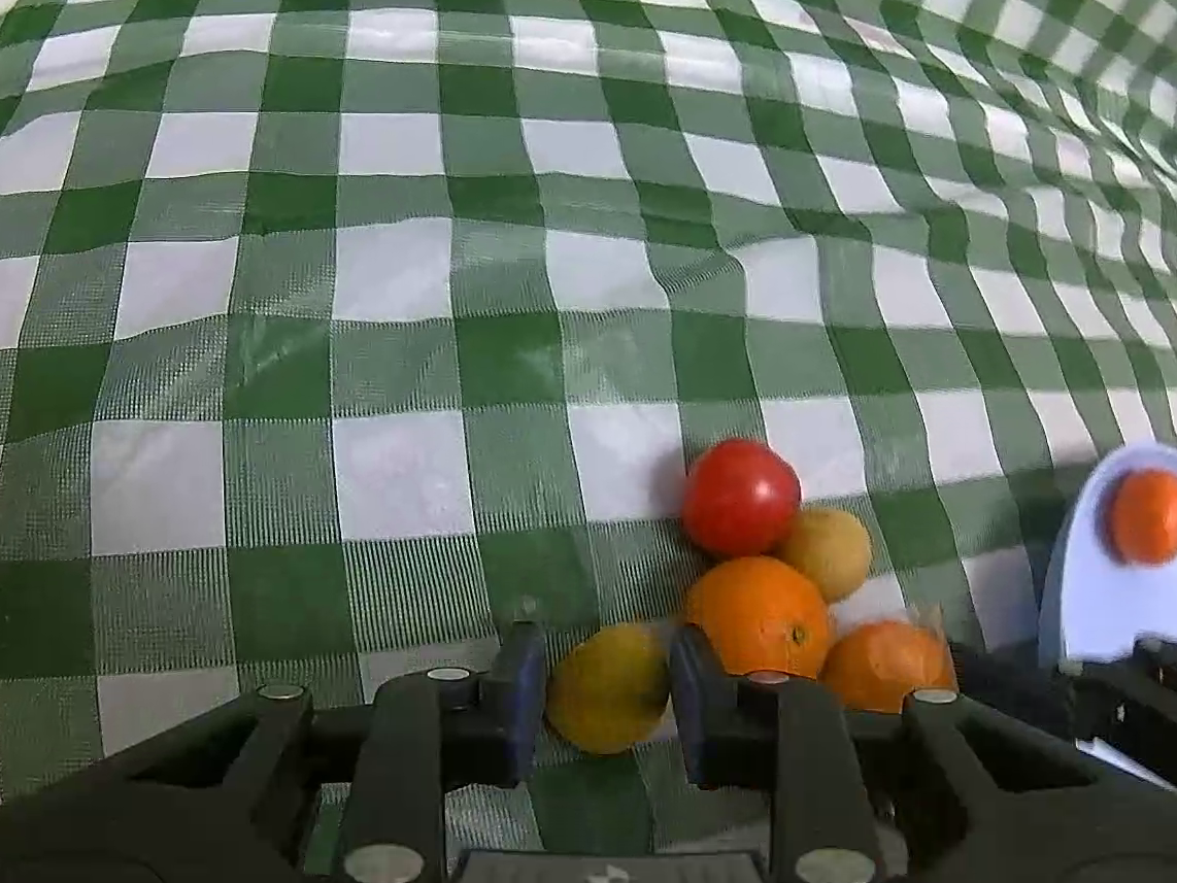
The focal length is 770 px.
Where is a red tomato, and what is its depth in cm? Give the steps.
Pixel: (741, 494)
Edge pixels: (682, 499), (801, 499)
Span in the image = 801 - 682 = 119 px
Real span ≈ 3.1 cm
Distance = focal length × real span / span in the image = 770 × 3.1 / 119 = 20.1 cm
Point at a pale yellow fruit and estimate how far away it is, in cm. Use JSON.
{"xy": [829, 553], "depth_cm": 19.3}
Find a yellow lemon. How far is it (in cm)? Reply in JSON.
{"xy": [610, 687], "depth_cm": 14.8}
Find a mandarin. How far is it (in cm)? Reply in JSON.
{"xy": [1148, 514], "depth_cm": 23.2}
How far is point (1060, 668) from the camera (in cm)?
16.4
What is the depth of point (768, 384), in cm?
22.7
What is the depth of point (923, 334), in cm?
25.8
